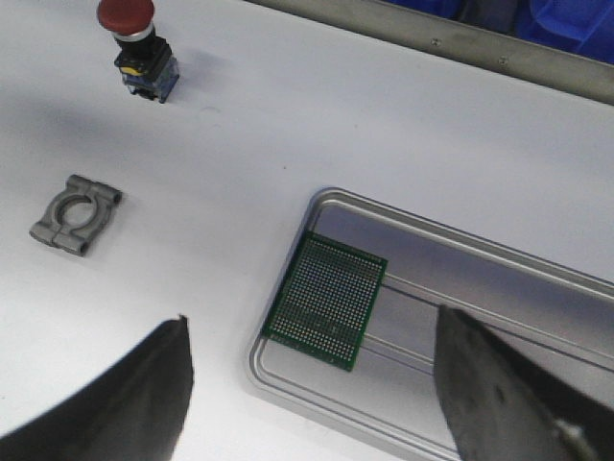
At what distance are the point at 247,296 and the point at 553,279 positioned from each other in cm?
20.0

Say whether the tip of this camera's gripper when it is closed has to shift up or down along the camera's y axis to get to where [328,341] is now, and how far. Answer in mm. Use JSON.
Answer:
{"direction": "down", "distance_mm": 43}

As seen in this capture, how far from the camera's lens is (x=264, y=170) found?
34.5cm

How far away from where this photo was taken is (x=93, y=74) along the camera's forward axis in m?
0.38

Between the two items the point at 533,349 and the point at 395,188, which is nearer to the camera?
the point at 533,349

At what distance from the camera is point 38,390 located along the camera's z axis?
10.91 inches

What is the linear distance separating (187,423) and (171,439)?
0.619 feet

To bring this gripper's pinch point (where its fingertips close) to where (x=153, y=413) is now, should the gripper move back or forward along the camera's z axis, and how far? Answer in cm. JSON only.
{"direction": "back", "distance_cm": 2.6}

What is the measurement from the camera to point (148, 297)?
30.3 cm

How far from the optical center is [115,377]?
3.39 inches

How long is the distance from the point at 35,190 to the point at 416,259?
0.27m

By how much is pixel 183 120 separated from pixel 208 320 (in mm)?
157

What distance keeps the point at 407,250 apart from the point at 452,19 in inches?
7.43

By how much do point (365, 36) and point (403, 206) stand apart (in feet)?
0.53

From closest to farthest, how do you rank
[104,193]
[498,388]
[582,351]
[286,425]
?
[498,388] < [286,425] < [582,351] < [104,193]

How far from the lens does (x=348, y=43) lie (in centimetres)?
39.8

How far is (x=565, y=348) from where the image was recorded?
0.29 metres

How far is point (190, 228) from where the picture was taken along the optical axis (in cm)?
32.5

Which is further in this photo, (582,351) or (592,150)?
(592,150)

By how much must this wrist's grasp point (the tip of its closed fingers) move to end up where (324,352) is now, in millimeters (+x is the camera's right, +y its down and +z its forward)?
(8, 49, 171)

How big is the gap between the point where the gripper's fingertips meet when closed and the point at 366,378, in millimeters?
180

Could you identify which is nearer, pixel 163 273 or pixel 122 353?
pixel 122 353

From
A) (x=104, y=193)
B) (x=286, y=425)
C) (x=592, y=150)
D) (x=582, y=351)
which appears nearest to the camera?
(x=286, y=425)

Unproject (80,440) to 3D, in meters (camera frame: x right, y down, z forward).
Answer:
(-0.033, 0.031, 0.068)

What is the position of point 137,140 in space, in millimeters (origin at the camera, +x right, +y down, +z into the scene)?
(-130, -60, 354)

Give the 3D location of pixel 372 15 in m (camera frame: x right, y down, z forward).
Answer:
(0.050, -0.166, 0.383)

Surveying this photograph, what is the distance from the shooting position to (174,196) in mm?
335
